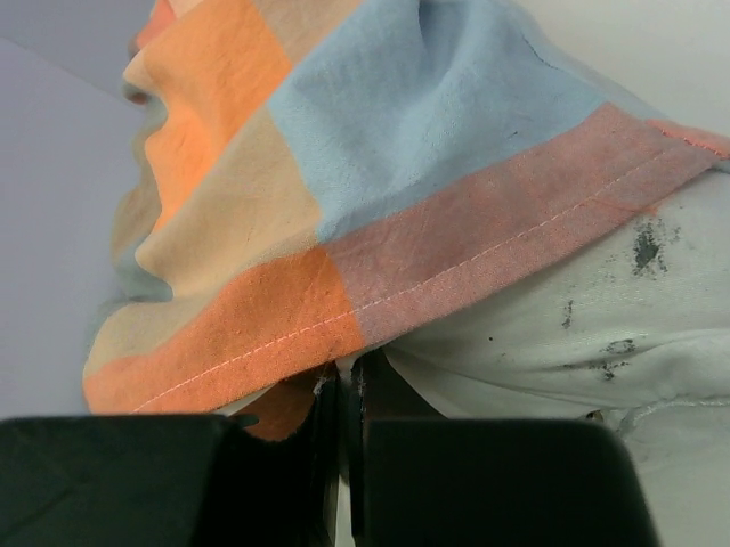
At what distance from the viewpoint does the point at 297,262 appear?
11.0cm

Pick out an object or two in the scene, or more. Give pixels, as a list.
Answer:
- pillow (570, 329)

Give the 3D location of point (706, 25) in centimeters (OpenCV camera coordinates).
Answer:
(19.9, -14.7, 26.2)

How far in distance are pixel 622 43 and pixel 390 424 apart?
13.76 inches

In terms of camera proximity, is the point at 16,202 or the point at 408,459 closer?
the point at 408,459

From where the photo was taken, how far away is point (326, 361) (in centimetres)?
10.4

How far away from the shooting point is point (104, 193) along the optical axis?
2.514 feet

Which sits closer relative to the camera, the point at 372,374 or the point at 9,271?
the point at 372,374

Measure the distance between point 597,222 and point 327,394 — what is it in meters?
0.073

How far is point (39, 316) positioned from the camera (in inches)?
26.73

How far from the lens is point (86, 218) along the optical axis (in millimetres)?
741

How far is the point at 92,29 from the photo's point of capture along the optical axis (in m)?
0.620

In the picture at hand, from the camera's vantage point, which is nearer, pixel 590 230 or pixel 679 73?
pixel 590 230

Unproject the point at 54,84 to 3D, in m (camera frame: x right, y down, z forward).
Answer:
(-0.512, -0.314, 0.728)

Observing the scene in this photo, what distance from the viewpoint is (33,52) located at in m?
0.699

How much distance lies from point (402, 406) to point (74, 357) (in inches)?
31.02

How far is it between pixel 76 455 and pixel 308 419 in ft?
0.150

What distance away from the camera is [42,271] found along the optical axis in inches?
27.13
